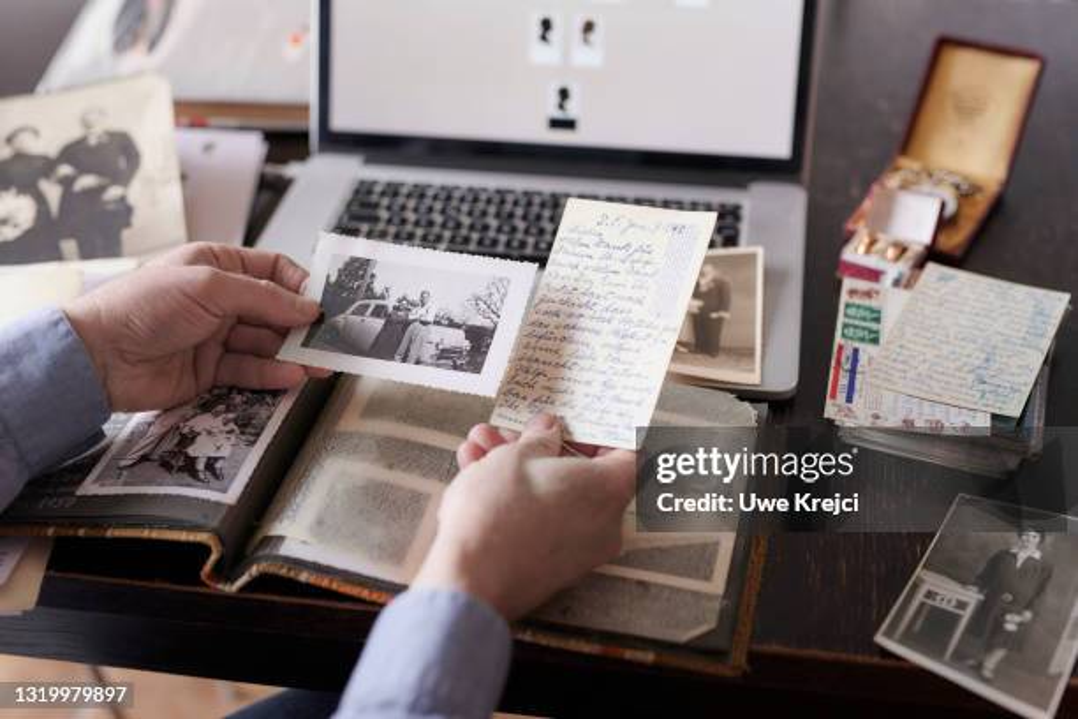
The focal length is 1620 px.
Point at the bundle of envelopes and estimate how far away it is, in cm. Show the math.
Position in the image: (945, 369)
Endpoints: (830, 369), (1048, 367)
Size in pixels = √((1048 - 830)² + (369 - 367)²) = 218 px
Actual size ≈ 12.3 cm
Depth = focal length × actual size / size in pixels = 1620 × 12.3 / 218 = 91.4 cm
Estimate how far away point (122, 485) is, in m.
0.837
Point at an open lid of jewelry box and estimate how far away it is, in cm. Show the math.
Position in the image: (973, 110)
Endpoints: (946, 168), (1001, 48)
Size in pixels = √((1001 - 946)² + (168 - 48)²) = 132 px
Actual size ≈ 8.9 cm
Depth = focal length × actual size / size in pixels = 1620 × 8.9 / 132 = 109.2 cm
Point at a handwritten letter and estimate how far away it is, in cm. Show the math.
Position in the image: (605, 319)
Endpoints: (561, 416), (657, 210)
Size in pixels = √((657 - 561)² + (416 - 210)²) = 227 px
Actual size ≈ 12.1 cm
Depth = focal length × actual size / size in pixels = 1620 × 12.1 / 227 = 86.4 cm
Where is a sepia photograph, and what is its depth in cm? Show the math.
Position in the image: (413, 314)
Endpoints: (289, 335), (520, 319)
Size in pixels = √((520 - 289)² + (335 - 319)²) = 232 px
Actual size ≈ 12.6 cm
Depth = focal length × actual size / size in pixels = 1620 × 12.6 / 232 = 88.0 cm
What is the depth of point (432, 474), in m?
0.844
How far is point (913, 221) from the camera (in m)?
1.008
